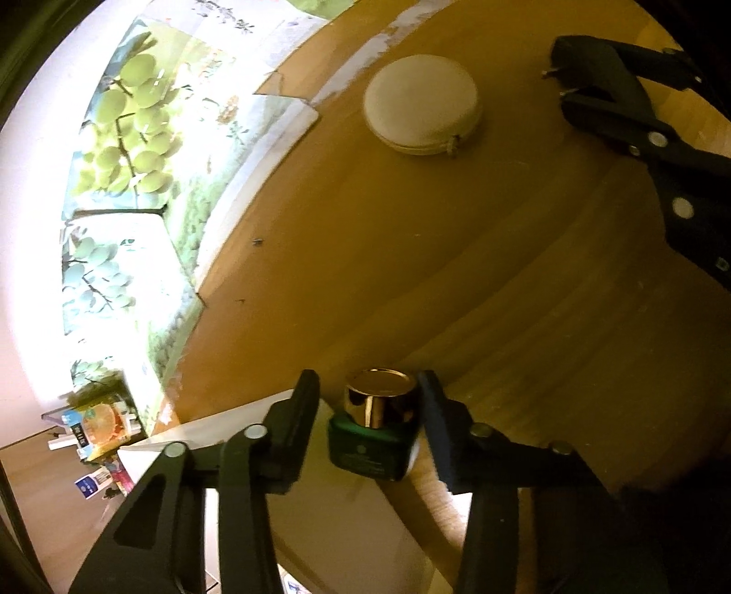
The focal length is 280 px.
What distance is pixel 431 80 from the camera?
90mm

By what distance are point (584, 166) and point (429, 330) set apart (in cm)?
10.8

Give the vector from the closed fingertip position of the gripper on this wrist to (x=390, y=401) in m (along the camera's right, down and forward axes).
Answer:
(0.010, 0.002, -0.026)

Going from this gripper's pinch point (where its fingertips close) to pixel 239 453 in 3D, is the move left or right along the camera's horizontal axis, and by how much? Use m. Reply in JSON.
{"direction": "left", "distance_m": 0.035}

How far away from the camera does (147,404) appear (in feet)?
0.927

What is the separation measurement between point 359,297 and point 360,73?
0.409 feet

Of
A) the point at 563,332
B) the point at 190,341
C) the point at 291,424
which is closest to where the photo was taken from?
the point at 291,424

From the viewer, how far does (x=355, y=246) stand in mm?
132

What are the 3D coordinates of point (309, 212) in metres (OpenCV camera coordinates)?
(-0.029, -0.048, 0.138)

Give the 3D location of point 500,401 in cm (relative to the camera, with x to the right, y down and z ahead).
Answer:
(6.3, 4.5, 11.7)

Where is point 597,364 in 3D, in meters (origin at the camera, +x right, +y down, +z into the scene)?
(0.107, 0.027, 0.096)

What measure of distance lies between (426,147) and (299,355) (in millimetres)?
125

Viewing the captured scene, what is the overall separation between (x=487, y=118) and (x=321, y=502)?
189 millimetres

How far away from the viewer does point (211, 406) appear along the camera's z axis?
20.5 cm

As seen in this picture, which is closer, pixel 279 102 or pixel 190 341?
pixel 279 102

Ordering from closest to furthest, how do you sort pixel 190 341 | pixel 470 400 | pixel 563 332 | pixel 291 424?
pixel 291 424 < pixel 563 332 < pixel 470 400 < pixel 190 341

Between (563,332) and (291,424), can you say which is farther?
(563,332)

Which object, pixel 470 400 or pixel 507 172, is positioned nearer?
pixel 507 172

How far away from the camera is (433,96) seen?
0.092m

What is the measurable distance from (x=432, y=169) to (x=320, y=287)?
8.0 centimetres

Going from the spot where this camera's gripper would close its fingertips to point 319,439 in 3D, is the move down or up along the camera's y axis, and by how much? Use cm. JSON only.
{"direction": "down", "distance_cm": 3.2}

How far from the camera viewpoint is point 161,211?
194 mm

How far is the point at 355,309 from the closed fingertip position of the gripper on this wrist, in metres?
0.034

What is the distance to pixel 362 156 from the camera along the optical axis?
0.404 ft

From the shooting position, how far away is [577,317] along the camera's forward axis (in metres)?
0.098

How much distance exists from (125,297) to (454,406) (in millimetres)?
335

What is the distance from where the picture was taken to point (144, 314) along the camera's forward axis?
0.234m
